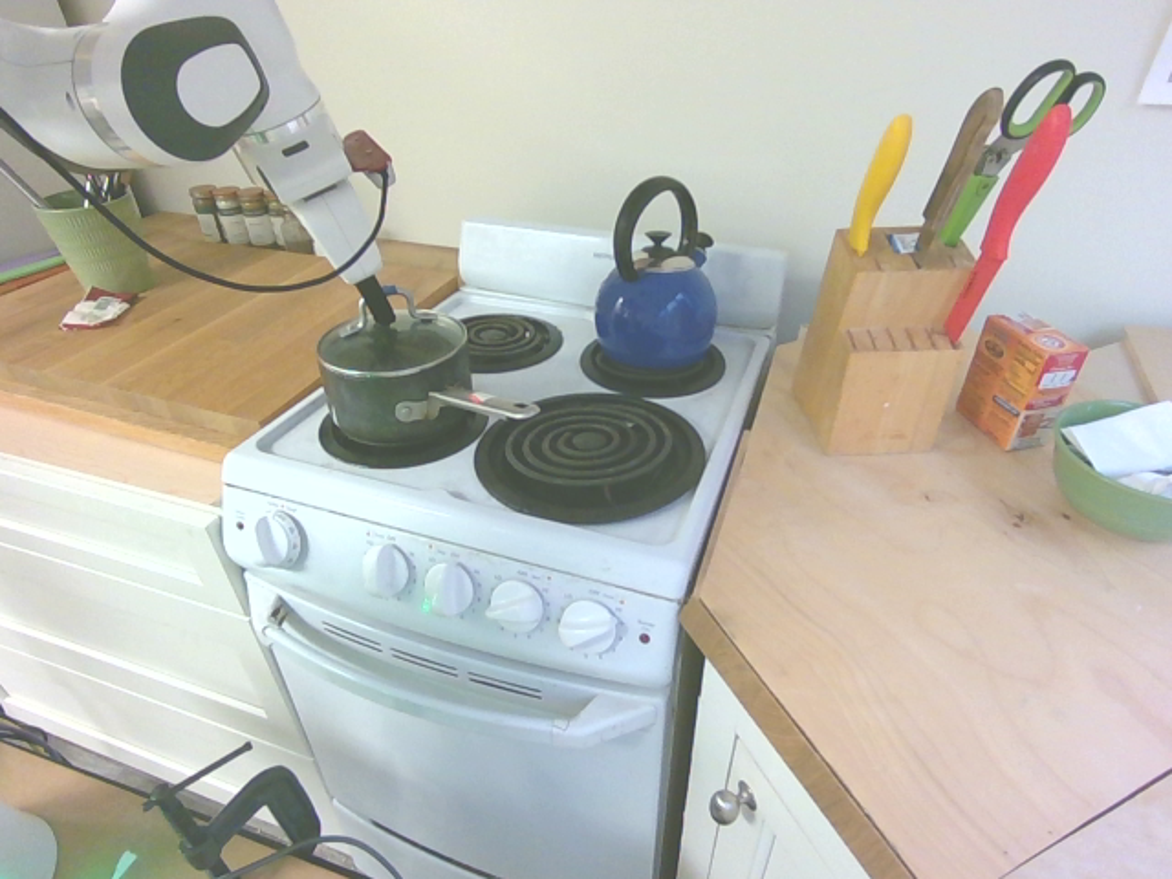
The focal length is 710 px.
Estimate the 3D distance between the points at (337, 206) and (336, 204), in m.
0.002
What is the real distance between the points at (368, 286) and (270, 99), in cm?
18.6
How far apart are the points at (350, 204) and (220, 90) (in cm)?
11.6
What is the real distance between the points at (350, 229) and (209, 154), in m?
0.111
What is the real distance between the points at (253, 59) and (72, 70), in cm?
11.2
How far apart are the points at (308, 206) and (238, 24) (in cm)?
12.7
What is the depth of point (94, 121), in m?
0.478
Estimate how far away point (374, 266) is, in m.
0.607
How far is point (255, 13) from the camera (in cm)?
52.1
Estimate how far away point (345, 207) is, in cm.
57.3
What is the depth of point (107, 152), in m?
0.504
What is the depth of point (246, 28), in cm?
51.8
